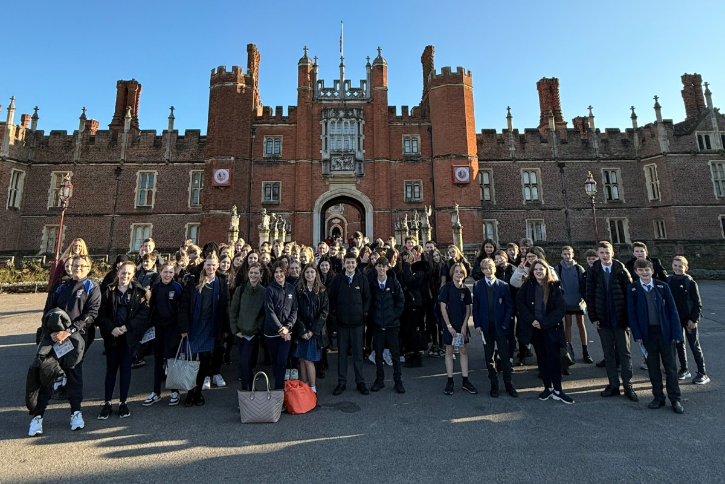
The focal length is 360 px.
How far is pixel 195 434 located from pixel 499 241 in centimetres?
2286

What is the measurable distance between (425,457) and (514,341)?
2.64 m

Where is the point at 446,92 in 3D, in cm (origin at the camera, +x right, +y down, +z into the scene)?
(501, -896, 2167)

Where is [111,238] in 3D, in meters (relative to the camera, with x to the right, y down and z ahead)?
(-15.83, -0.25, 22.81)

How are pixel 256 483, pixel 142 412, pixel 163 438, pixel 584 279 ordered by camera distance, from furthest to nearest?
pixel 584 279, pixel 142 412, pixel 163 438, pixel 256 483

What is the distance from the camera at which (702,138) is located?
2336 cm

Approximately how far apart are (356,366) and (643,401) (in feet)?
12.1

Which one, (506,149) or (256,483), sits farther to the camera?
(506,149)

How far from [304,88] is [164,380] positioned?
20.1 meters

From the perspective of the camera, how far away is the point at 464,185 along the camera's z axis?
20.9m

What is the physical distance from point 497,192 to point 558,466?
22816 mm

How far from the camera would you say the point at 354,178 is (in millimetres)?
21562

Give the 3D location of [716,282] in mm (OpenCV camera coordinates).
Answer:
(14982, 1727, 15320)

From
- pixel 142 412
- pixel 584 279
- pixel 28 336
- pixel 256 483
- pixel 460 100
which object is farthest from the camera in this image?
pixel 460 100

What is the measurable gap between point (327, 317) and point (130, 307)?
2.51 m

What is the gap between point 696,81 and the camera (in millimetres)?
24578

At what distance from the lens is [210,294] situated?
16.4ft

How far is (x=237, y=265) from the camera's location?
21.0 ft

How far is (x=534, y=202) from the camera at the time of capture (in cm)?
2412

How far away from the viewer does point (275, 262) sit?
5.16 meters

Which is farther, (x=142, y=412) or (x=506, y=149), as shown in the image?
(x=506, y=149)

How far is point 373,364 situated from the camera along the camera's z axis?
651 centimetres

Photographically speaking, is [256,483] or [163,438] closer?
[256,483]
